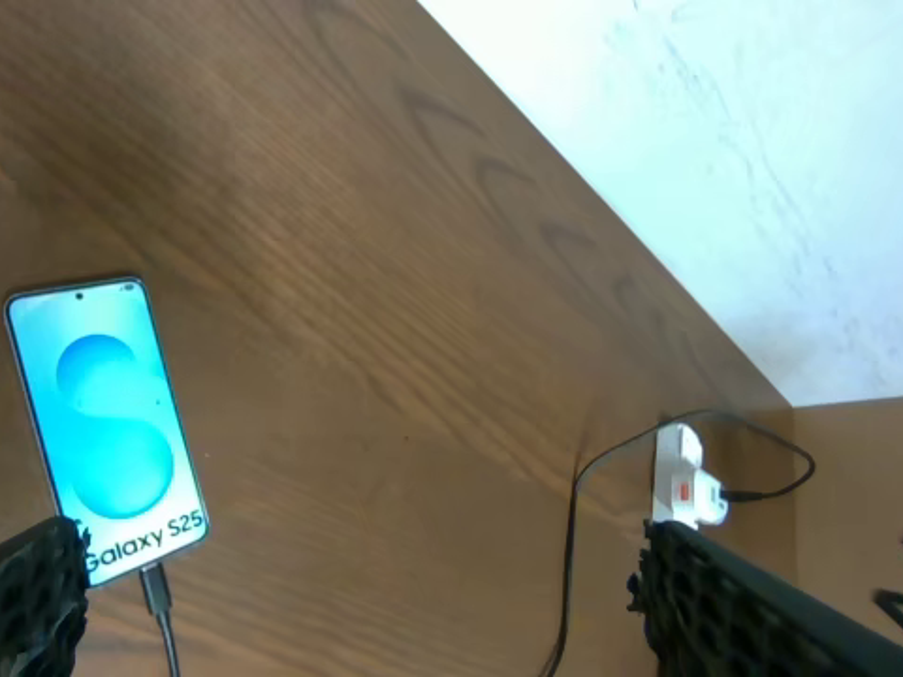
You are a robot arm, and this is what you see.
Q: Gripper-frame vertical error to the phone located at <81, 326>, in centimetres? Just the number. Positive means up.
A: -5.6
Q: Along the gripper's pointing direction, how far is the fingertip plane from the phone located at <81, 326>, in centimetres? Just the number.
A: 20.6
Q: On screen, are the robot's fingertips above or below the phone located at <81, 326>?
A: below
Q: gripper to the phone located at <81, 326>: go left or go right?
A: left
